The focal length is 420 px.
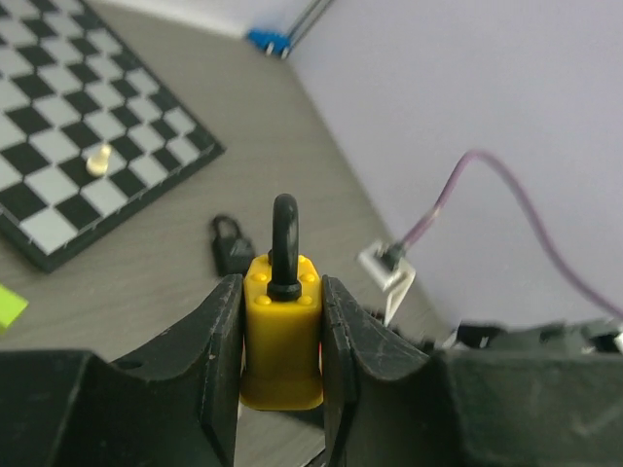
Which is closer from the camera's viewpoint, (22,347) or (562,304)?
(22,347)

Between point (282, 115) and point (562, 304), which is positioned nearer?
point (562, 304)

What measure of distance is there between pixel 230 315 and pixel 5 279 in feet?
1.117

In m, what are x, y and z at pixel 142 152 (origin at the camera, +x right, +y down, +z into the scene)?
(-0.203, -0.098, 0.493)

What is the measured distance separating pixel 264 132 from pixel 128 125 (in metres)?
0.273

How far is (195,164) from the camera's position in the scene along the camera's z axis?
0.545 meters

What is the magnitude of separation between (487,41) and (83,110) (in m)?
0.651

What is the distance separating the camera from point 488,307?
78.9 centimetres

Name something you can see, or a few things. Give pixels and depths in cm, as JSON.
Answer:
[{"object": "yellow padlock", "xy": [283, 341], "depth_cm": 11.9}, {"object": "black shackle", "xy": [284, 233], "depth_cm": 12.1}, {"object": "black padlock", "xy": [230, 245], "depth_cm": 50.8}]

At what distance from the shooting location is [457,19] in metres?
0.757

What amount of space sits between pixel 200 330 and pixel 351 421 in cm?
4.5

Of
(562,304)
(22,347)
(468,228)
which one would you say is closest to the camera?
(22,347)

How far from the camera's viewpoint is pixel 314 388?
0.123 metres

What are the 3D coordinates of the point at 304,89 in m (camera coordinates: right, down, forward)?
(-0.017, -0.315, 0.921)

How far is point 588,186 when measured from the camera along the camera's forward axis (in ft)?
2.220

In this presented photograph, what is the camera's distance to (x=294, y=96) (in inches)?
34.31

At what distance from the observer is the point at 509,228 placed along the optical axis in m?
0.750

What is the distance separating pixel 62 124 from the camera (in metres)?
0.437
